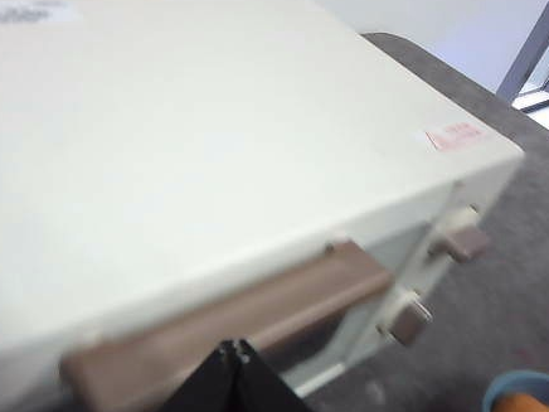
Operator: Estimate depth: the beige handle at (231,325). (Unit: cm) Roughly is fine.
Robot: 20 centimetres
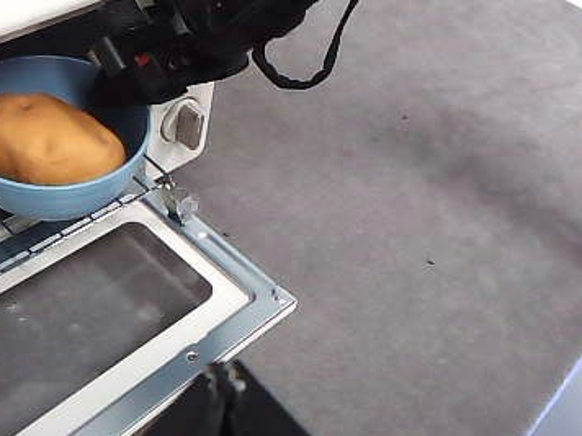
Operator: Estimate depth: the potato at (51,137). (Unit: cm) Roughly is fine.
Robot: 44 centimetres
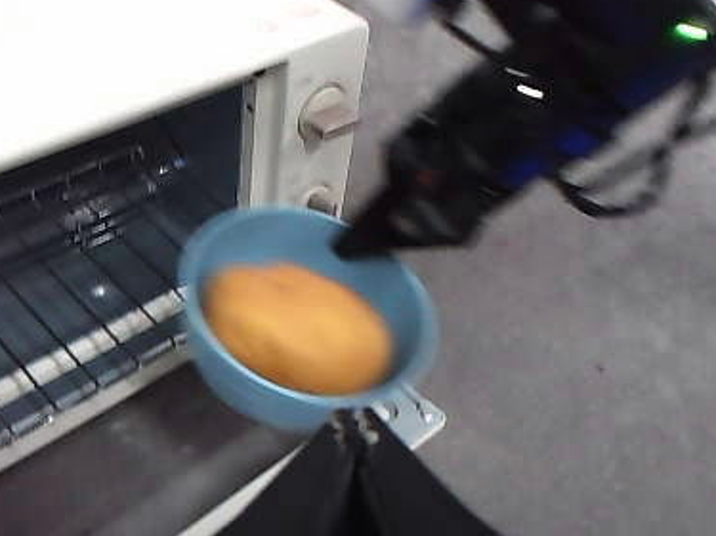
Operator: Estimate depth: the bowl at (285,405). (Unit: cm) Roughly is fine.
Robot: 37 centimetres
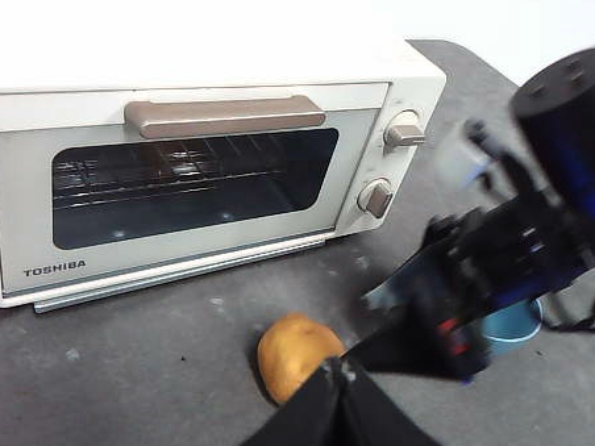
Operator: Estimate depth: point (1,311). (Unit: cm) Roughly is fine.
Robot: 47 centimetres
